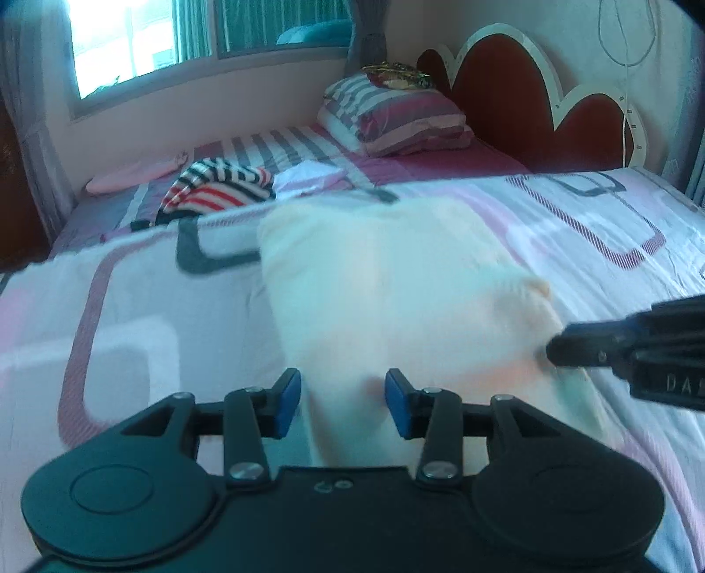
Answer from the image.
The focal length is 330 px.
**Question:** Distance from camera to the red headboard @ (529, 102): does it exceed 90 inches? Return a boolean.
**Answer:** false

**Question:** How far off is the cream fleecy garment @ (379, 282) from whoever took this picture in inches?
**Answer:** The depth is 8.3 inches.

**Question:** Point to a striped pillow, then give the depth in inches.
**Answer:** (397, 119), 44.9 inches

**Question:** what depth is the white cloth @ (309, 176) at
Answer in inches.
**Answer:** Its depth is about 38.2 inches.

